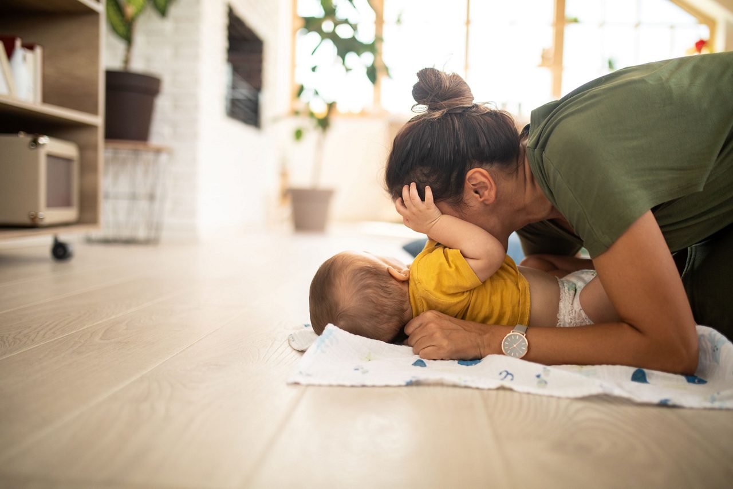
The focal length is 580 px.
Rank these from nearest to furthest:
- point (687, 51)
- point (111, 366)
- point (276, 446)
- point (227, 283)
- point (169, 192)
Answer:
point (276, 446) → point (111, 366) → point (227, 283) → point (169, 192) → point (687, 51)

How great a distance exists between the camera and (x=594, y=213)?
34.7 inches

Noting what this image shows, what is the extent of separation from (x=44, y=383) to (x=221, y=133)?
142 inches

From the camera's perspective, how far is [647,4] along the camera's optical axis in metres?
7.12

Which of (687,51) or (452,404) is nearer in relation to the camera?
(452,404)

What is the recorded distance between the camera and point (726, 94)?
0.99m

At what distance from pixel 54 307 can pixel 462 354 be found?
1.07 m

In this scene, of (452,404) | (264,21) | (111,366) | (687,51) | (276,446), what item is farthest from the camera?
(687,51)

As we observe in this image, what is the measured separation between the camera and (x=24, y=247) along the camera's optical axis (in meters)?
3.00

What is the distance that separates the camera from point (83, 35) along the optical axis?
254 cm

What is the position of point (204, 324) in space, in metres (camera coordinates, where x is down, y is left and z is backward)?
(0.19, 0.38, -1.35)

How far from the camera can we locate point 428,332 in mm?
1065

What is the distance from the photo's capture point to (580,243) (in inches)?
54.6

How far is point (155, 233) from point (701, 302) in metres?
3.29

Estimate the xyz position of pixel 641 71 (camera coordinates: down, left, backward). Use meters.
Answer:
(-0.30, -0.48, -1.02)

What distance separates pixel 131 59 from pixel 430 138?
333 centimetres

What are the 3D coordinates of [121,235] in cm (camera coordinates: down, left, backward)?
(-6, 158, -374)

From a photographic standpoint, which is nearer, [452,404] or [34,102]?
[452,404]

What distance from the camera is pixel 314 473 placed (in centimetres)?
62

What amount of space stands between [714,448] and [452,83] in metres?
0.78

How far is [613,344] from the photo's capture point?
3.10 ft

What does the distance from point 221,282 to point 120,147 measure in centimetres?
171
